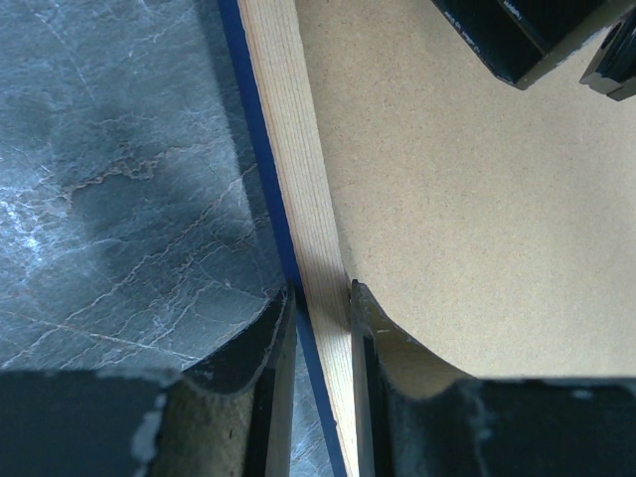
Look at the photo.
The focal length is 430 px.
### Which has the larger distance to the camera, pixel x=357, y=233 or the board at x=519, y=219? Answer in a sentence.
The board at x=519, y=219 sits farther back.

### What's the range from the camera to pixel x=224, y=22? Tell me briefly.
12.0 centimeters from the camera.

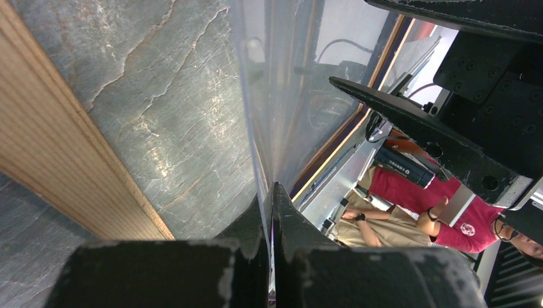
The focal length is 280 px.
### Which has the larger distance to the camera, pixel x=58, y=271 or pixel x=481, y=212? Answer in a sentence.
Pixel x=481, y=212 sits farther back.

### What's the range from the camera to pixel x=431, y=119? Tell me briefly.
17.5 centimeters from the camera.

